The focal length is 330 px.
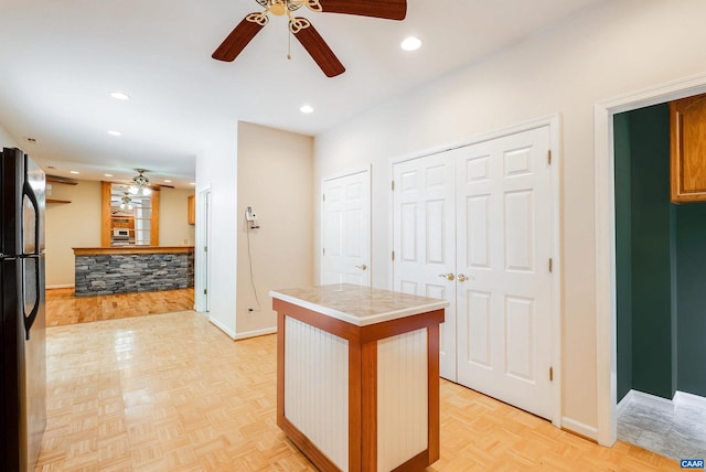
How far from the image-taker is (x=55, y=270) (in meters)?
7.91

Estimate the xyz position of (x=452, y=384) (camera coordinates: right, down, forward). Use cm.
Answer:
(87, 130, 285)

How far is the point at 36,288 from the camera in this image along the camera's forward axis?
75.0 inches

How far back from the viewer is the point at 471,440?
2045 mm

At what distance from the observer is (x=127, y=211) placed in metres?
8.88

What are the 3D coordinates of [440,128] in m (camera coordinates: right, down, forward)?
(0.80, -0.98, 2.97)

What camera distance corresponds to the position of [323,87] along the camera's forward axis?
3.23 metres

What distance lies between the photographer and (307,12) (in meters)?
2.11

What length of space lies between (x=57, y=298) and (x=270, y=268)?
18.3 feet

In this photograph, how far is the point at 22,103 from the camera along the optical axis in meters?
3.51

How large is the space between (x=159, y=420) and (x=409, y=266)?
237cm

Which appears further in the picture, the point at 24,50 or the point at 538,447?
the point at 24,50

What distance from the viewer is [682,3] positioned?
1.75m

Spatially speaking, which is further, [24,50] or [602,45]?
[24,50]

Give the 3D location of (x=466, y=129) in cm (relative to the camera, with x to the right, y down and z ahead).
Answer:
(96, -90, 276)

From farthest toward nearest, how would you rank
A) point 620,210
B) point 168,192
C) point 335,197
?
point 168,192, point 335,197, point 620,210

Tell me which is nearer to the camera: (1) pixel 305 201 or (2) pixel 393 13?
(2) pixel 393 13

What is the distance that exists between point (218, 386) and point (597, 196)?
320 cm

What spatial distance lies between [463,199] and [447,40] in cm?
122

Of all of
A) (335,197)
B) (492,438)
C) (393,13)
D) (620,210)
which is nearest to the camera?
(393,13)

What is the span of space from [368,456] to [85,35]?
3.29 m

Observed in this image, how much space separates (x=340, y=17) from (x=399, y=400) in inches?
92.5

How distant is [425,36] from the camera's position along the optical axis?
2.39m
